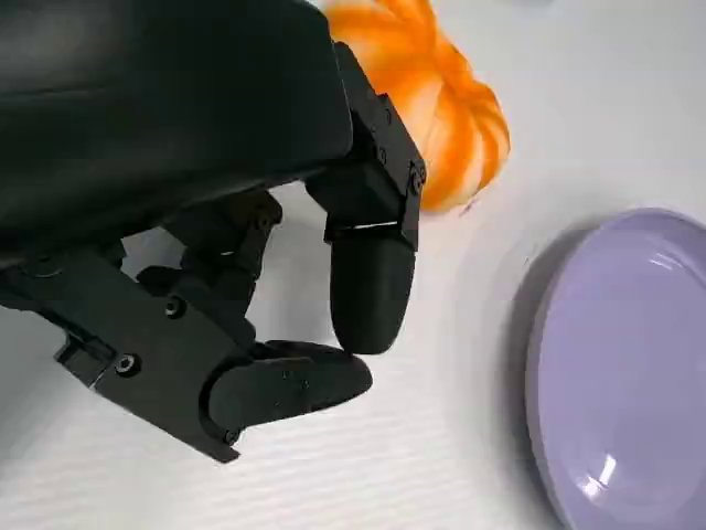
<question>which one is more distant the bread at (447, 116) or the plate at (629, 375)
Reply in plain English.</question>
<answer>The plate sits farther back.</answer>
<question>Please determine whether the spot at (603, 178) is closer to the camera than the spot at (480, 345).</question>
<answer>No.</answer>
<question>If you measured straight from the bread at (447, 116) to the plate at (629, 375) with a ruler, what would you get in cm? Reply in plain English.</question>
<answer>Around 18.1 cm, point to point.</answer>
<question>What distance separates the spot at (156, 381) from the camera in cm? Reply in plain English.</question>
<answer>The spot at (156, 381) sits about 7.7 cm away.</answer>
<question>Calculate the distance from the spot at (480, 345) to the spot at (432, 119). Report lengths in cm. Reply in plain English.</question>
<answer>Looks like 11.0 cm.</answer>
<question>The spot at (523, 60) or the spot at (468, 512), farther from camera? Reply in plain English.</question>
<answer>The spot at (523, 60) is the farther one.</answer>
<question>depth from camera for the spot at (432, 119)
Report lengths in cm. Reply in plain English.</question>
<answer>Somewhere near 16.7 cm.</answer>
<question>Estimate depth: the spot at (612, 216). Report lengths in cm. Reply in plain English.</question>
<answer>It's 23.3 cm away.</answer>
